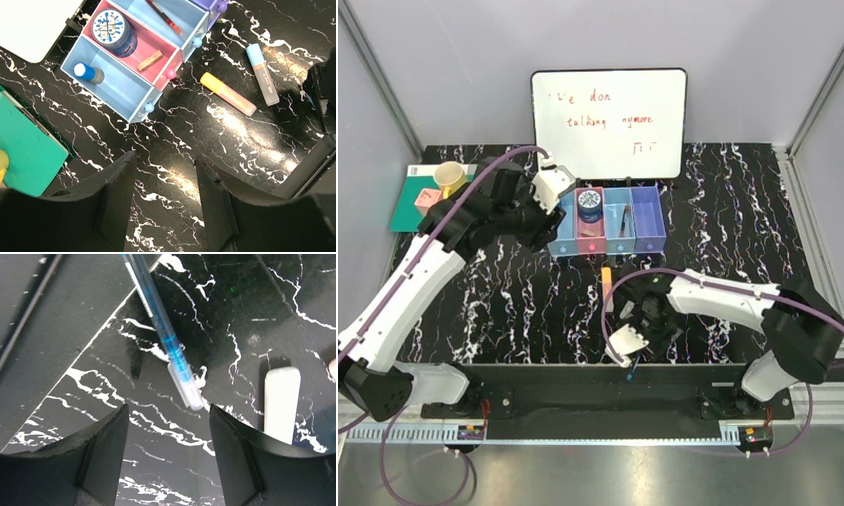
Q: Robot, how far are your fingertips from the blue pen @ (163, 333)? In centimetres, please. Tell me briefly.
A: Around 5.4 centimeters, I'd say.
